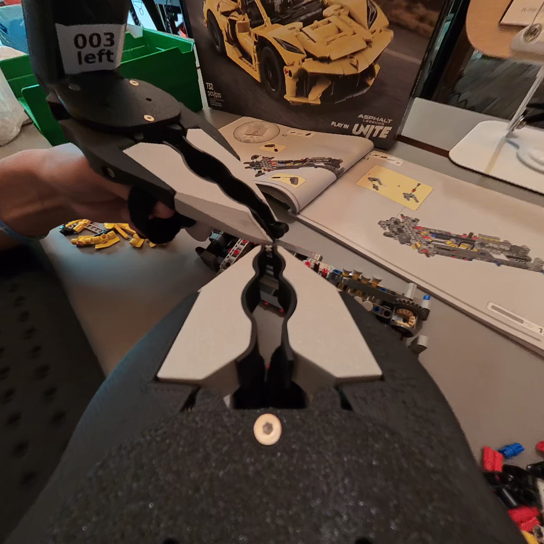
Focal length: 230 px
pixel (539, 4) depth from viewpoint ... 216 mm.
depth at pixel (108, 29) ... 134 mm.
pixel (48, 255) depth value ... 275 mm.
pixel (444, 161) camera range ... 338 mm.
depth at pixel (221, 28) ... 368 mm.
